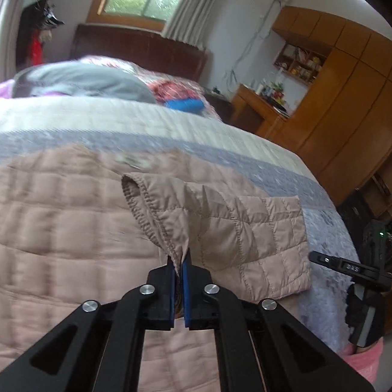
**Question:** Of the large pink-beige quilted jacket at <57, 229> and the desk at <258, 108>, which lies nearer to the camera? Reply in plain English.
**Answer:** the large pink-beige quilted jacket

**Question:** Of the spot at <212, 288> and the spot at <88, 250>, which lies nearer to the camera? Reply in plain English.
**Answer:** the spot at <212, 288>

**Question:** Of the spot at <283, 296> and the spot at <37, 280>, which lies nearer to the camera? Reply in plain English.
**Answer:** the spot at <37, 280>

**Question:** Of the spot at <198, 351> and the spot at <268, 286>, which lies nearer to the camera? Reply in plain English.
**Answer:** the spot at <198, 351>

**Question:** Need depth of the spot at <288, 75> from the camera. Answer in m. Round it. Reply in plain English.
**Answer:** I'd say 2.10 m.

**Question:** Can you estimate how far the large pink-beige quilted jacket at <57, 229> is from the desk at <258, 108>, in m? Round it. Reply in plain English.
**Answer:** It's about 2.49 m.

